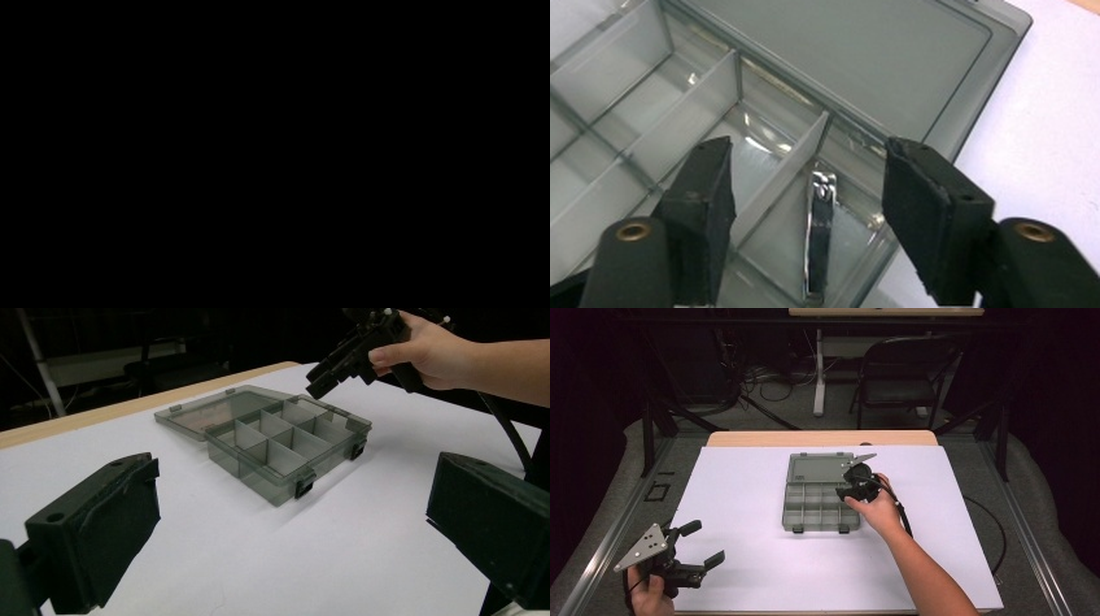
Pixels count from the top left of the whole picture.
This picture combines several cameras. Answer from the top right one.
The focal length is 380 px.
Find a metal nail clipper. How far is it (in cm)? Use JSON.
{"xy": [821, 237], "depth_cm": 16.4}
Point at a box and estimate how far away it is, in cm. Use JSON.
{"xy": [583, 134], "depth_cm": 18.5}
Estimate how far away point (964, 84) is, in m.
0.198
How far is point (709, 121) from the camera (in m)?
0.181
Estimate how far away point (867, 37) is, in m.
0.211
